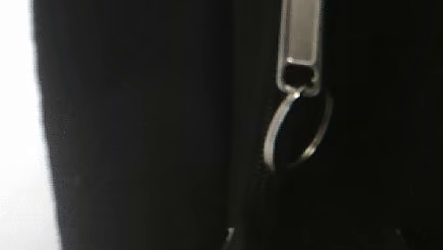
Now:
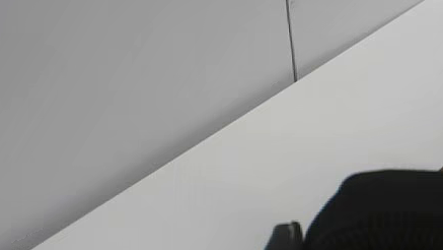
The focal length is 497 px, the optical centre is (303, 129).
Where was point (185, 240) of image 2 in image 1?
out of view
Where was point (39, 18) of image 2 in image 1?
out of view
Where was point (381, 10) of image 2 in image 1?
out of view
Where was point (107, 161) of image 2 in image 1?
out of view
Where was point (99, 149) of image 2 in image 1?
out of view
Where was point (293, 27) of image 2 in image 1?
out of view
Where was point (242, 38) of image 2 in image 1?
out of view
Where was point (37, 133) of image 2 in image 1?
out of view
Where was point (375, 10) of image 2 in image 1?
out of view
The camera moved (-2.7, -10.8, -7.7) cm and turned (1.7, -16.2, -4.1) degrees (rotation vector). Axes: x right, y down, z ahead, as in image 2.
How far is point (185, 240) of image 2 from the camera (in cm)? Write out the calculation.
In image 1: out of view, so can't triangulate
Depth by eye: about 41.9 cm
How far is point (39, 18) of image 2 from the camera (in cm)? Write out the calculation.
In image 1: out of view, so can't triangulate
Depth by eye: about 38.2 cm
